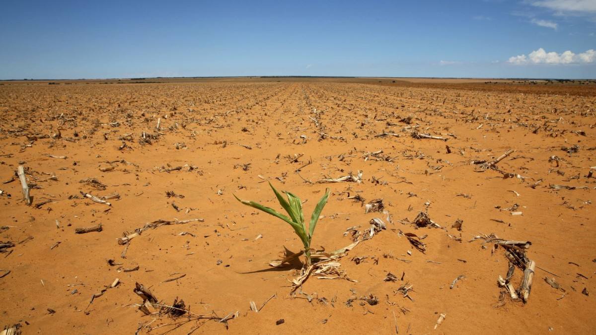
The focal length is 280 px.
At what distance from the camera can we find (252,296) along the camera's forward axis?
109 inches

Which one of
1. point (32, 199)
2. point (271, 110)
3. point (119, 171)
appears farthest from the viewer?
point (271, 110)

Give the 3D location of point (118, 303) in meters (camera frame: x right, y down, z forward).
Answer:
(-1.74, 1.33, 2.69)

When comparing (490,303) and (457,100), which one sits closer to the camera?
(490,303)

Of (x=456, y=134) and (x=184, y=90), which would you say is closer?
(x=456, y=134)

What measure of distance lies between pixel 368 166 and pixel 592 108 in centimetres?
1421

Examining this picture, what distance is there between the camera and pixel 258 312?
254 centimetres

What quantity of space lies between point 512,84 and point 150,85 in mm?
69792

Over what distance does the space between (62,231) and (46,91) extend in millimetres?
42606

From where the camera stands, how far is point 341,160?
7.09m

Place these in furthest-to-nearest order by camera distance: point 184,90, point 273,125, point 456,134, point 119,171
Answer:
1. point 184,90
2. point 273,125
3. point 456,134
4. point 119,171

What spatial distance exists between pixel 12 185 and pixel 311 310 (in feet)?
20.0

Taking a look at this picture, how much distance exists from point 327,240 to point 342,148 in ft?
15.6

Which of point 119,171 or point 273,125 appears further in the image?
point 273,125

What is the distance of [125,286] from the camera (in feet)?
9.61

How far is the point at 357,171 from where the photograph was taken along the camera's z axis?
6281 millimetres

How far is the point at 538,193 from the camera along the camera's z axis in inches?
185

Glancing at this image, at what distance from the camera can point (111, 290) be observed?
2869mm

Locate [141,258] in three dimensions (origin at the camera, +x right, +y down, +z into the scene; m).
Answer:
(-1.93, 1.13, 3.42)

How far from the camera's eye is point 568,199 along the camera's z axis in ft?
14.5

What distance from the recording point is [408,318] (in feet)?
7.83

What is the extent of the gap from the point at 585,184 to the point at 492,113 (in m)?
9.29

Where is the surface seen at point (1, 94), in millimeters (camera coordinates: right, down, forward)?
(-30481, -7550, 28453)
